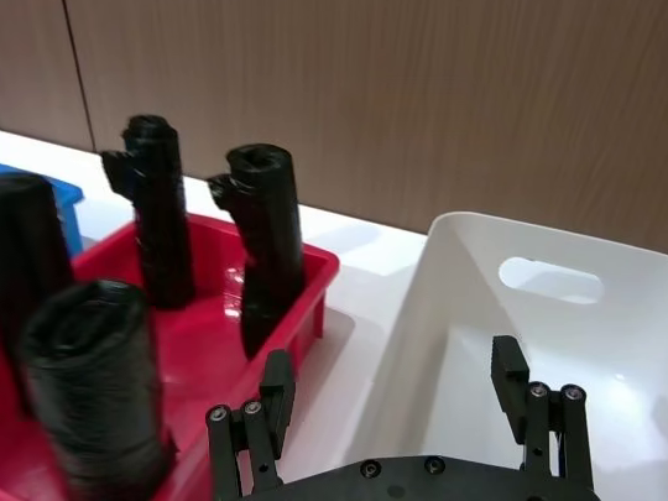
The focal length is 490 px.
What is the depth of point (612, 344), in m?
0.379
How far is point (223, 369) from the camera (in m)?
0.363
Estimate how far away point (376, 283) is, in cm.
47.8
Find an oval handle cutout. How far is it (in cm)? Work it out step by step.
Location: (551, 280)
Endpoints: (498, 268), (604, 293)
Apparent size = sqrt((604 - 498)^2 + (293 - 268)^2) = 109 px
Real size ≈ 8.0 cm
Distance = focal length * real size / apparent size = 490 * 8.0 / 109 = 36.0 cm
